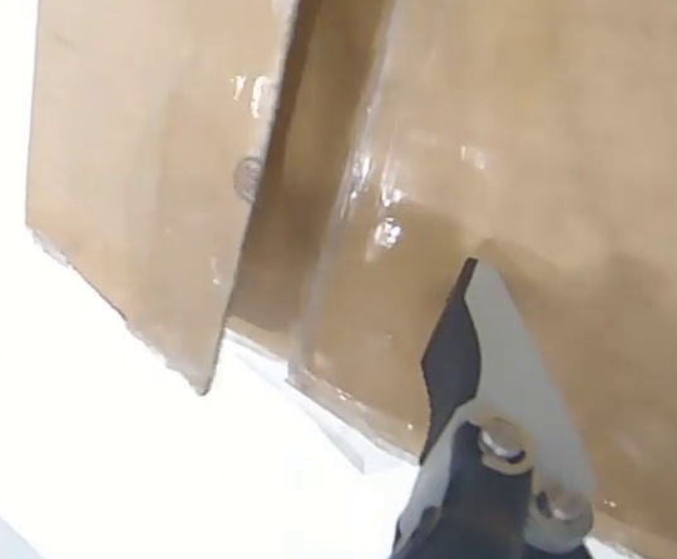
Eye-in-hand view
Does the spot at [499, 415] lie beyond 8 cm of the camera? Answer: yes
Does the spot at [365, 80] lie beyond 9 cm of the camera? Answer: yes
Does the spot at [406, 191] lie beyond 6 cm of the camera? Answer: yes
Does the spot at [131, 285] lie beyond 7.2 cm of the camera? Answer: yes
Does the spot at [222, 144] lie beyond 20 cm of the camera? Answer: no
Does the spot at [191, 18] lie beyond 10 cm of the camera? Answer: yes
